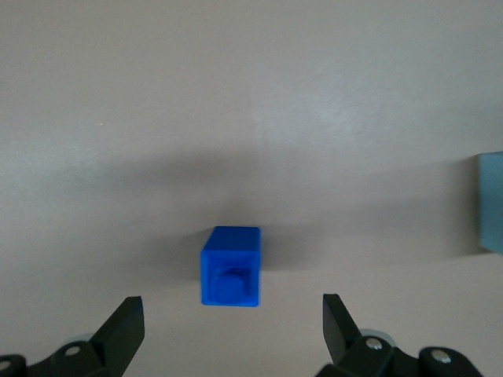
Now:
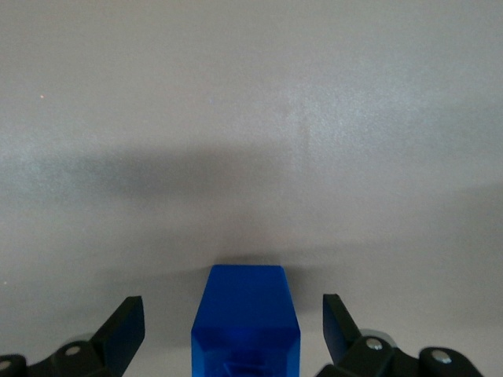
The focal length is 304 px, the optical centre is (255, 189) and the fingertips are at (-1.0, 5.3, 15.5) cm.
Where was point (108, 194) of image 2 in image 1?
[143, 183]
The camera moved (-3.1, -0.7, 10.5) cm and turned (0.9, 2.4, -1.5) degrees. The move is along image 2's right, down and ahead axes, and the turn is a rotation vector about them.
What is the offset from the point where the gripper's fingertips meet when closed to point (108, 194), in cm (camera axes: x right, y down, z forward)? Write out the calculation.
Same point in image 1: (143, 183)
Lens distortion: small
Corrected for the turn = (143, 183) rotated by (-0.9, -2.4, 1.5) degrees = (128, 185)
Shift in x = 128 - 108 = 20 px
Pixels from centre = 128 - 255 = -127 px
Depth = (focal length * move right - pixels from centre * move ahead) / shift = (304 * (-3.1) - (-127) * 10.5) / 20 = (-942.4 - (-1333.5)) / 20 = 391.1 / 20 = 19.6 cm
Right of the camera = (x - centre x) * depth / focal length = (108 - 255) * 19.6 / 304 = -9.5 cm
Down from the camera = (y - centre y) * depth / focal length = (194 - 189) * 19.6 / 304 = 0.3 cm
Offset = (right, down, depth) - fingertips = (-9.5, 0.3, 19.6) - (-1.0, 5.3, 15.5) = (-8.5, -5.0, 4.1) cm
Between the fingers? no
